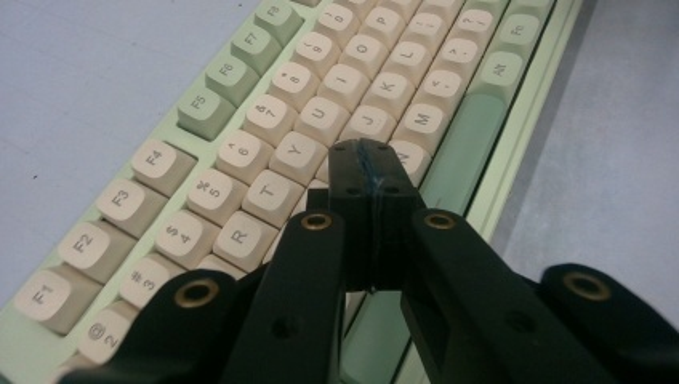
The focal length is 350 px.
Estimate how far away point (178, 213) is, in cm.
12.3
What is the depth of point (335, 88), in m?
0.143
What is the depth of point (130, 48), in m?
0.222
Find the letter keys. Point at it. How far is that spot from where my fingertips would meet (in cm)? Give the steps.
Where the fingertips would meet: at (355, 177), depth ≈ 10.8 cm
Letter keys: at (313, 120), depth ≈ 13.7 cm
Ahead = object depth − fingertip depth = 13.7 − 10.8 = 2.9 cm
Right of the fingertips ≈ -1.5 cm
Down from the fingertips ≈ -2.4 cm
Total distance = √(ahead² + right² + down²) = √(2.9² + (-1.5)² + (-2.4)²) = 4.1 cm
